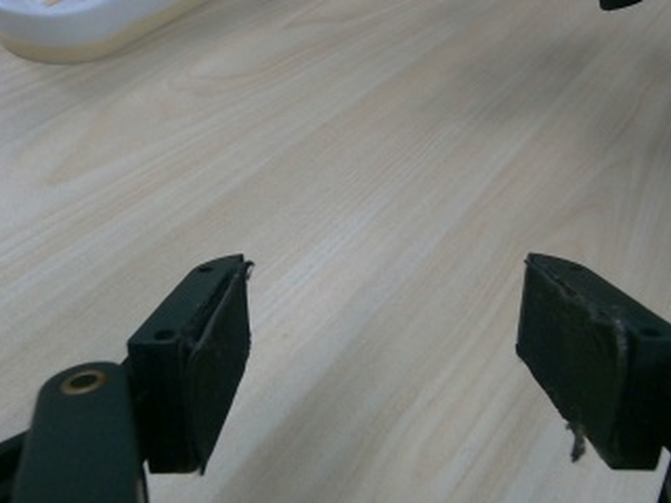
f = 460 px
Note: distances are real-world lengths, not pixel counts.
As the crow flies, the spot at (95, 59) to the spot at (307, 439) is 20.7 centimeters.
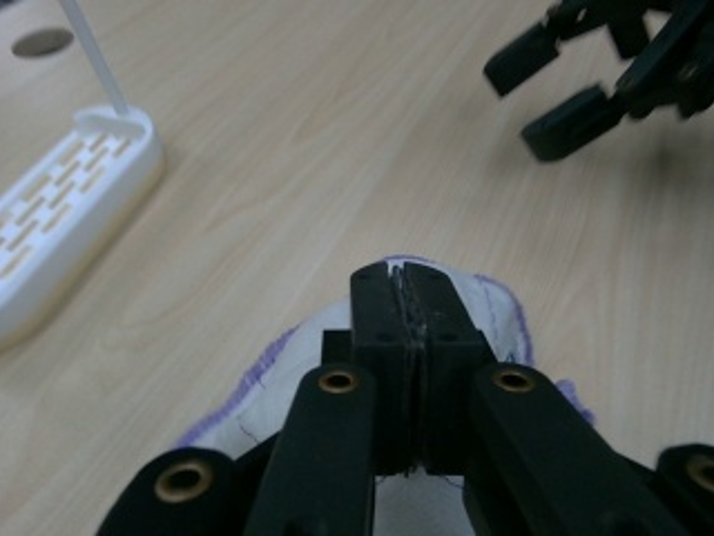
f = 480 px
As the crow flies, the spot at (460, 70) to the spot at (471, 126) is 6.6 centimeters.
